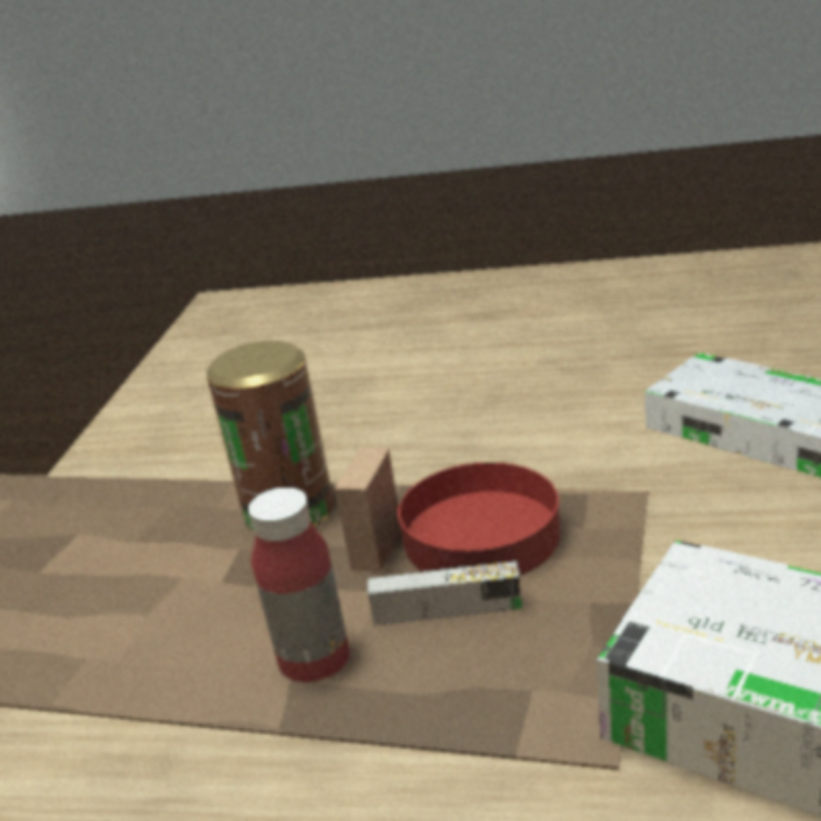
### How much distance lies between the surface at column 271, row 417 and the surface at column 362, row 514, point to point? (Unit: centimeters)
8.8 centimeters

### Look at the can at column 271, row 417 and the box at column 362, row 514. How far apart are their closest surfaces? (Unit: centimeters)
3.6 centimeters

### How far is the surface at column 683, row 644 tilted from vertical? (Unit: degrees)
90 deg

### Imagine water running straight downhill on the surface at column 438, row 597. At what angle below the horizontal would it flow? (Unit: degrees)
90 deg

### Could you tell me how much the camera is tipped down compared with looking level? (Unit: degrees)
27 deg

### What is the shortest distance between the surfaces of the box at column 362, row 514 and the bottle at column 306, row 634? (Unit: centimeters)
6.0 centimeters

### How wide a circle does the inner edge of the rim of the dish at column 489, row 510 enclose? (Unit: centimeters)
10.2 centimeters

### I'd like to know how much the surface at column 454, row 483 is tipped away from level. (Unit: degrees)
88 deg

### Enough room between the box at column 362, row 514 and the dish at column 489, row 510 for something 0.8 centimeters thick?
no

